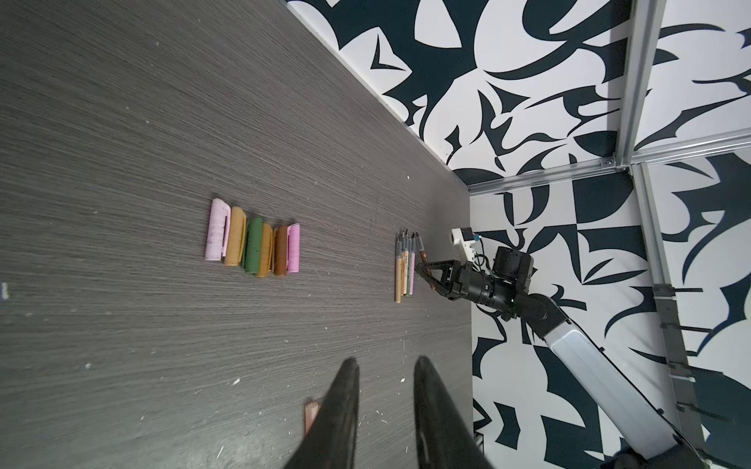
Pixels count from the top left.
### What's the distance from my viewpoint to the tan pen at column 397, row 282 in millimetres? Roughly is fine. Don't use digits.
Five hundred nine millimetres.

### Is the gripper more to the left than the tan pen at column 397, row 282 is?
Yes.

